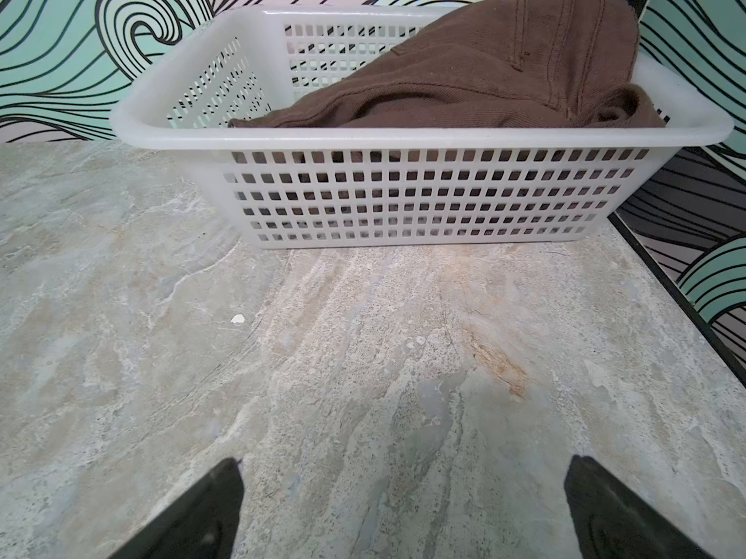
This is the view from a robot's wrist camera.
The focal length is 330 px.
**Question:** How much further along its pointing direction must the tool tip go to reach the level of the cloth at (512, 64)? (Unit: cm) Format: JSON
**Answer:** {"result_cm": 24.5}

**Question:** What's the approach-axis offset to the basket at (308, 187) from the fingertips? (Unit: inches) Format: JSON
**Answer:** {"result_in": 5.6}

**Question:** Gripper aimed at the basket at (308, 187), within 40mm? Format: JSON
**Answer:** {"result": false}

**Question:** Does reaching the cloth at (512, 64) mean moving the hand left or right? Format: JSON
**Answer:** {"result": "right"}

